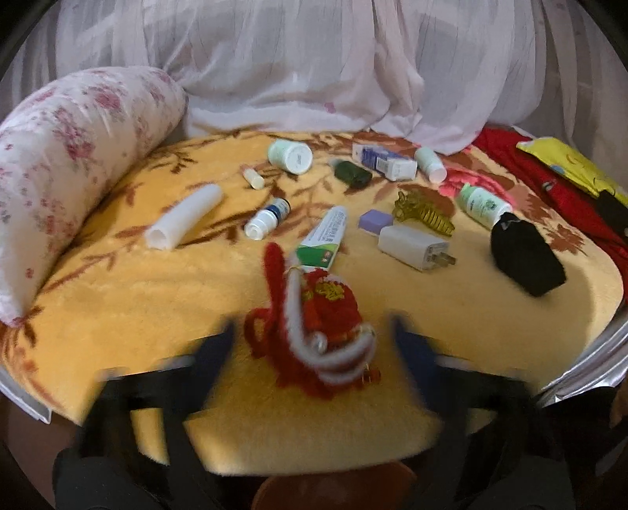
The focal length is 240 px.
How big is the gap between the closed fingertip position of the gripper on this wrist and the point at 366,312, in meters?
0.031

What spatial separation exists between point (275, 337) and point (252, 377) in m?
0.034

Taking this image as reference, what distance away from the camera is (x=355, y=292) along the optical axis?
15.2 centimetres

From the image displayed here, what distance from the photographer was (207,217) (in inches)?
9.91

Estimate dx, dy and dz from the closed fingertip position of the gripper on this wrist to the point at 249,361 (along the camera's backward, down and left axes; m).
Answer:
(0.016, 0.021, 0.035)

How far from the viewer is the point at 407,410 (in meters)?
0.098

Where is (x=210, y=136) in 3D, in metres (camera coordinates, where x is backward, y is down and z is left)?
(-0.532, -0.310, 0.278)

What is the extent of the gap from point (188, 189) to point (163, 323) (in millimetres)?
235

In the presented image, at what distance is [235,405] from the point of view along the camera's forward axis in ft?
0.325

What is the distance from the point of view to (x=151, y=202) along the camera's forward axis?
27.5 cm

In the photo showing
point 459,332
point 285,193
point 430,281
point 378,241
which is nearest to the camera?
point 459,332

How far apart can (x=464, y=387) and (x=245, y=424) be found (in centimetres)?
10.0

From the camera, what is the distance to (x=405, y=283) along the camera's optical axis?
0.516 ft

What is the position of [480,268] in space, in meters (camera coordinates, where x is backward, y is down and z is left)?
(-0.176, 0.011, -0.143)

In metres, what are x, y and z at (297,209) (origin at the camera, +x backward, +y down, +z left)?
(-0.278, -0.053, 0.022)

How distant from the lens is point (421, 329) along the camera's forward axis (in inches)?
4.93

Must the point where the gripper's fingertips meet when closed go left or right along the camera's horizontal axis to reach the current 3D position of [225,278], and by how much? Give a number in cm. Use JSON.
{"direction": "left", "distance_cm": 6.6}

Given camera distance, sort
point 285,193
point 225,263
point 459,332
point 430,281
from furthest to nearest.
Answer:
point 285,193
point 225,263
point 430,281
point 459,332

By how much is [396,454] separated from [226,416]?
88mm

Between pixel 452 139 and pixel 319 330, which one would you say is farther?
pixel 452 139

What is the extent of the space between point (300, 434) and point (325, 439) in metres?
0.013

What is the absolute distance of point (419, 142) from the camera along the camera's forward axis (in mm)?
509

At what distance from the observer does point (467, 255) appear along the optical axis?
19.7 cm

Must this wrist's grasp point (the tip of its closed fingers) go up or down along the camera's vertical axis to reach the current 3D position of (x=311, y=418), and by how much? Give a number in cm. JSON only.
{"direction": "down", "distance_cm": 4.4}

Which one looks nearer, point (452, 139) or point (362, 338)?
point (362, 338)

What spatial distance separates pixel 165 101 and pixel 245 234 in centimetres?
45.2

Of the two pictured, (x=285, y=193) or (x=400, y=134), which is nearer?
(x=285, y=193)
